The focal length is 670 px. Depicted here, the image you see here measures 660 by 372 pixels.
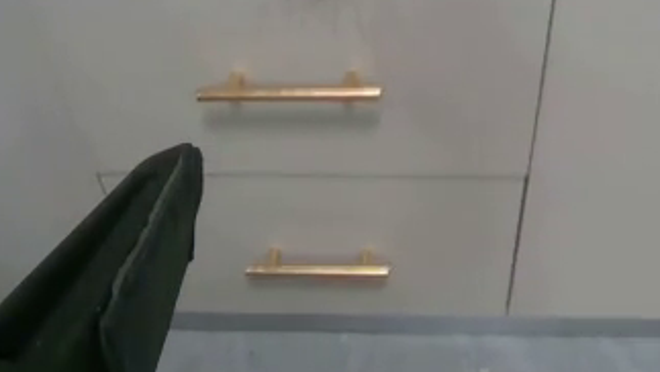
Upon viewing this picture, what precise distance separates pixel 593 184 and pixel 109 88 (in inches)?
17.57

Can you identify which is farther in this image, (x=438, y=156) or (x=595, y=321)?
(x=595, y=321)

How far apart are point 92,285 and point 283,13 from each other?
0.44 m

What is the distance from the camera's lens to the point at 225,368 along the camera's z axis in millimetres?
836

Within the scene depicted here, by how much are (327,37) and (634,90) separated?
10.10 inches

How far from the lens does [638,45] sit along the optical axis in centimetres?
50.0

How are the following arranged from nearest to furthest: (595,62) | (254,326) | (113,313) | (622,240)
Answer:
(113,313) → (595,62) → (622,240) → (254,326)

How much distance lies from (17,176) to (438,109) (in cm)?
42.2

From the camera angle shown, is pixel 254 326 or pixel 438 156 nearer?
pixel 438 156

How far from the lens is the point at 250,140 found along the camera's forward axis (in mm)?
623

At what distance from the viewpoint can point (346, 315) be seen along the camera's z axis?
83.5 centimetres

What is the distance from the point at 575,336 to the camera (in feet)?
2.64

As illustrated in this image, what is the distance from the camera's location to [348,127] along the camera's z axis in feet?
1.96

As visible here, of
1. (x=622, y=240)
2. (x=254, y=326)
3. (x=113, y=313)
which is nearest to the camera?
(x=113, y=313)

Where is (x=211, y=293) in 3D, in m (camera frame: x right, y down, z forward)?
(-0.137, 0.127, 0.821)

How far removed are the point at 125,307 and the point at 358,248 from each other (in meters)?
0.62

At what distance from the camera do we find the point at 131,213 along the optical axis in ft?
0.38

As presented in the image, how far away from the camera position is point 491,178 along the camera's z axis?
62.2 centimetres

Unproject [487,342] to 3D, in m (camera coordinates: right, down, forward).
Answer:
(0.196, 0.194, 0.816)

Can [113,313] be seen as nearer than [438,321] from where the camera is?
Yes

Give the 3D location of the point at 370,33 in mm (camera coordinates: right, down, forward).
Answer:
(33, -119, 524)

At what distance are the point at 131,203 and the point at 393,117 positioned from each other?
47.7 centimetres

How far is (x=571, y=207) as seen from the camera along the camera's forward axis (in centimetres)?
64.1
